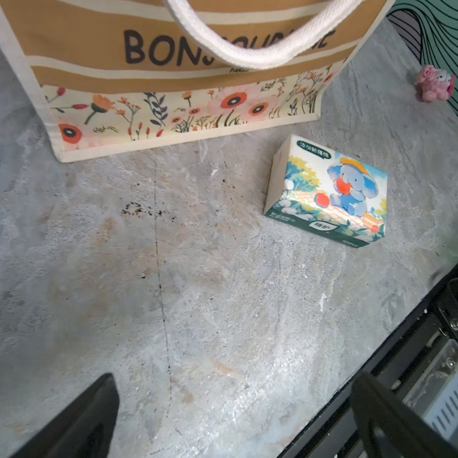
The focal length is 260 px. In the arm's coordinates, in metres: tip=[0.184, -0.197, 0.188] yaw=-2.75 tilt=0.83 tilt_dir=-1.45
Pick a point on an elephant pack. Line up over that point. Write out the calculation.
Elephant pack: pixel (322, 199)
Spot straight below the gripper: (184, 345)
Offset right in the picture ≈ 0.143 m
Offset up in the picture ≈ 0.147 m
Picture right, in the arm's axes = (cos(yaw), sin(yaw)) = (cos(-2.75), sin(-2.75)) = (-0.924, -0.382)
Picture up, in the arm's axes = (-sin(yaw), cos(yaw)) = (0.382, -0.924)
Move = offset right · picture right + offset up · picture up = 0.143 · (-0.924, -0.382) + 0.147 · (0.382, -0.924) = (-0.076, -0.190) m
Target = tip + move = (0.184, -0.197) + (-0.076, -0.190) = (0.108, -0.387) m
Length of the move = √((-0.076)² + (-0.190)²) = 0.205 m
Lined up before the move (within 0.02 m)? 0.205 ≥ 0.02, so no
